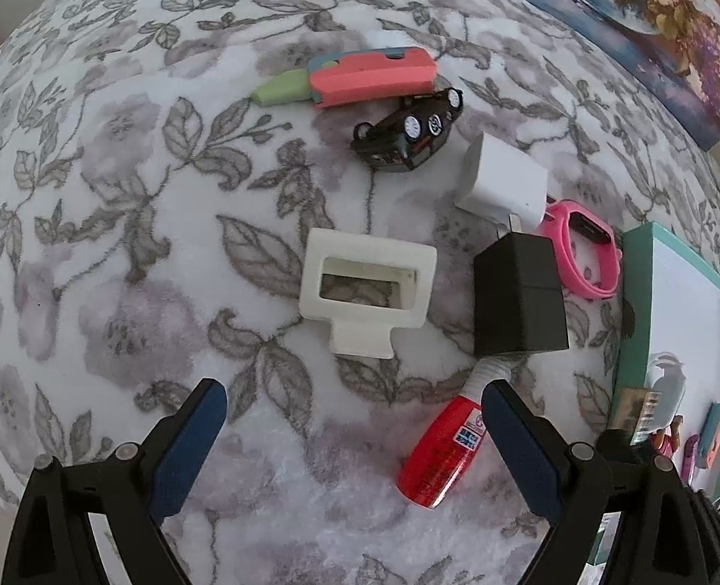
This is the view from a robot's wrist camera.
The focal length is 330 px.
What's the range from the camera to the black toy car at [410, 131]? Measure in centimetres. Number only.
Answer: 13.0
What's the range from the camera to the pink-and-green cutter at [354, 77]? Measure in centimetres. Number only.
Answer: 14.5
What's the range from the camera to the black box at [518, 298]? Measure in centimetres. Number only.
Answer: 12.0
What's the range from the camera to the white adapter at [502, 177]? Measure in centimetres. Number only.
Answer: 14.1
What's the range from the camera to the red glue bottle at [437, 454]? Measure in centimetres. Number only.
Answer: 12.5
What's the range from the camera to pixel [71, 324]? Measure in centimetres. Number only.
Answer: 12.5
